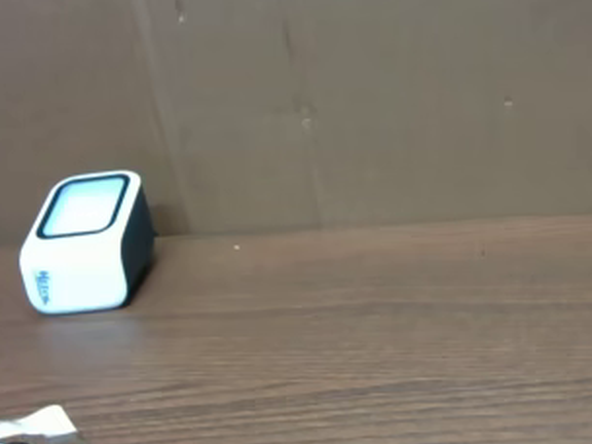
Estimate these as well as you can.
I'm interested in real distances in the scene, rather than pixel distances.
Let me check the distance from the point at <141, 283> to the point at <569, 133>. Approximately 41.9 cm.
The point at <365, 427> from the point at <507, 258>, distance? Approximately 23.0 cm.
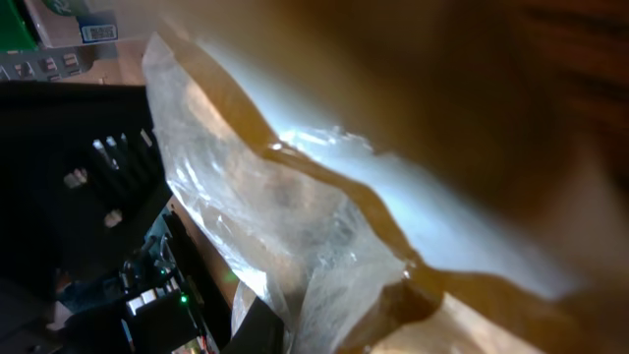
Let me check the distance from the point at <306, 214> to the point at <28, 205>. Approximately 9.3 cm.
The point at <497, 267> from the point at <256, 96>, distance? Approximately 7.9 cm.
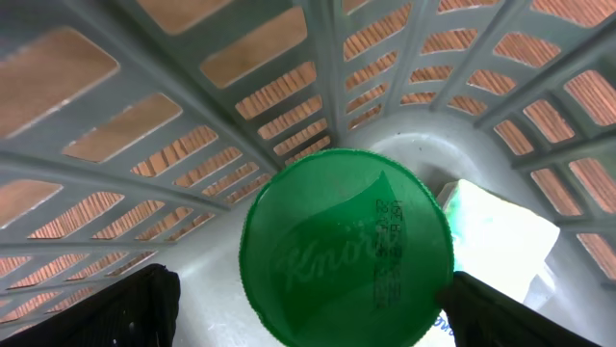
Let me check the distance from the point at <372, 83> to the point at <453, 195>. Approximately 6.9 cm.
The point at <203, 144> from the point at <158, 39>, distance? Approximately 4.4 cm.
